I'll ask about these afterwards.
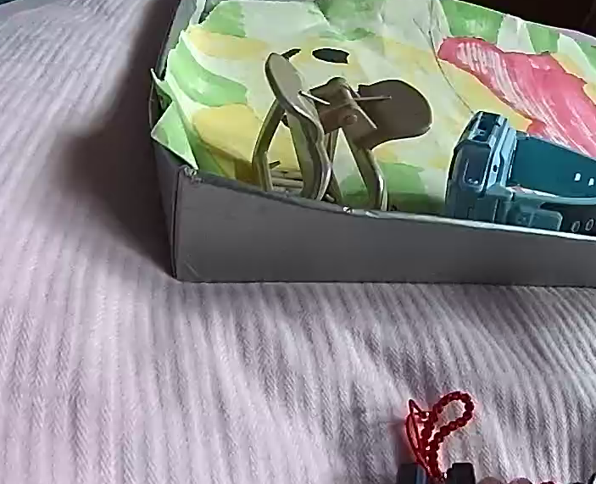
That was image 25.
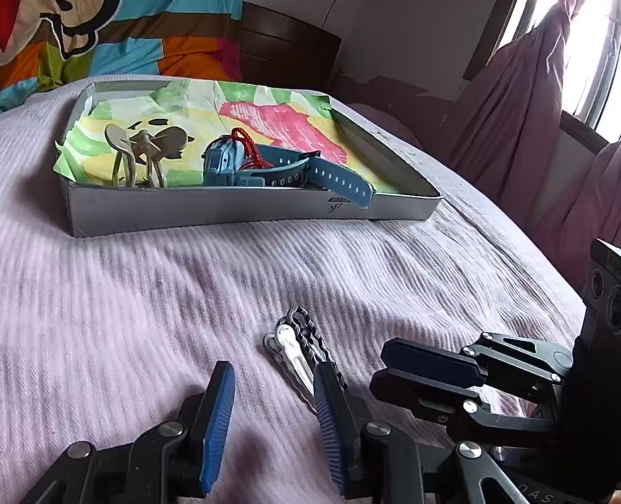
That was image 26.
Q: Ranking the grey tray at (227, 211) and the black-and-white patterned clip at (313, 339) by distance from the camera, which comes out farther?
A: the grey tray
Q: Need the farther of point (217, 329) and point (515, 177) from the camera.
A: point (515, 177)
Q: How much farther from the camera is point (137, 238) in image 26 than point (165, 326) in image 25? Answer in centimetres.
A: 3 centimetres
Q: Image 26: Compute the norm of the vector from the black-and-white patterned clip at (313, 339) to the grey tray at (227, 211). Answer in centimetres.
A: 9 centimetres
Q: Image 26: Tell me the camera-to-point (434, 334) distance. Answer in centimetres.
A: 19 centimetres
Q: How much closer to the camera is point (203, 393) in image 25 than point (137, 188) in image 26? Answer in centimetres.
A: 3 centimetres
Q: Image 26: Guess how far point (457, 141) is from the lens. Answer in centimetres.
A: 105 centimetres
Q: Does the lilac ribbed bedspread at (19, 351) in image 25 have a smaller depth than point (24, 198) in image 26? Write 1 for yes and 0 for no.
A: 1
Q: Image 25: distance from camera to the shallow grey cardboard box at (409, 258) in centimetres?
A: 15 centimetres
